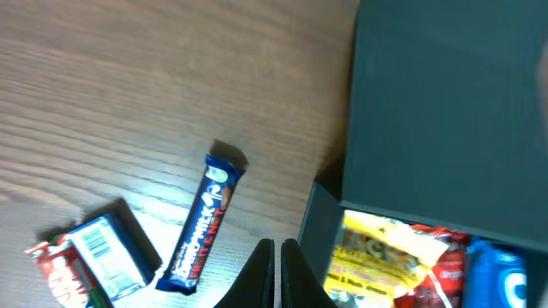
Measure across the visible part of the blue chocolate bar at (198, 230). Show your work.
Actual size ~ 13.7 cm
Opposite edges: (175, 291), (226, 160)
Apparent size = sqrt((226 - 175)**2 + (291 - 160)**2) = 141 px
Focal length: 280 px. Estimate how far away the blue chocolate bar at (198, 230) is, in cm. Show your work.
Depth = focal length * actual size / apparent size = 280 * 13.7 / 141 = 27.2 cm
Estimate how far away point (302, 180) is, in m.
0.278
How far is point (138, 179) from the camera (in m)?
0.261
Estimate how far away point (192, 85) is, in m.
0.255
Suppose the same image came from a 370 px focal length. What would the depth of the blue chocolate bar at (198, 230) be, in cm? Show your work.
Depth = focal length * actual size / apparent size = 370 * 13.7 / 141 = 36.0 cm
